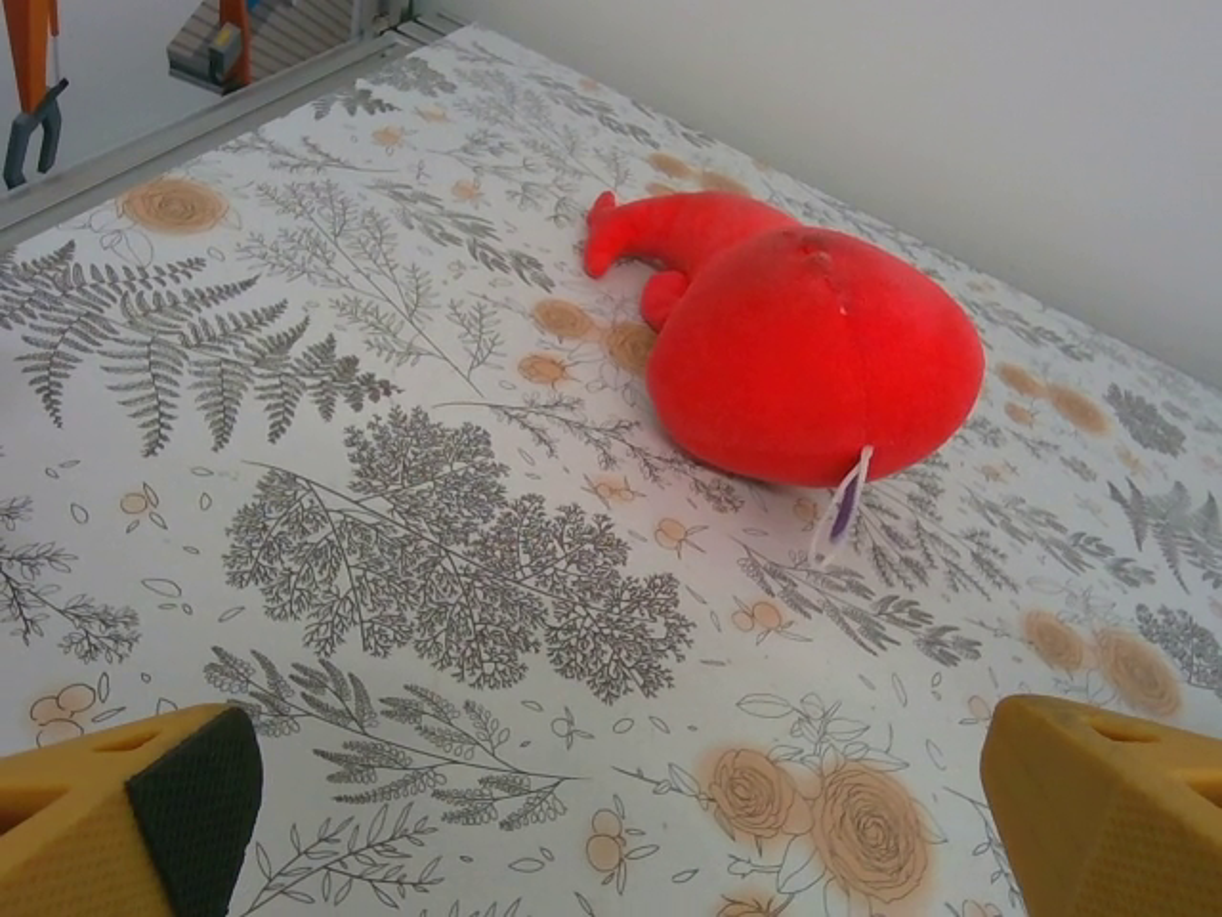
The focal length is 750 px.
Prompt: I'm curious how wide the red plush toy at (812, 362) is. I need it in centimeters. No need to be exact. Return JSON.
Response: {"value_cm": 10}

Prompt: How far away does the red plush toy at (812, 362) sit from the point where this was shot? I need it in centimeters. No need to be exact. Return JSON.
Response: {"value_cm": 26}

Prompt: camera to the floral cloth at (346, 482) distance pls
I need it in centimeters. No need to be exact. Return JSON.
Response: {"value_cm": 26}

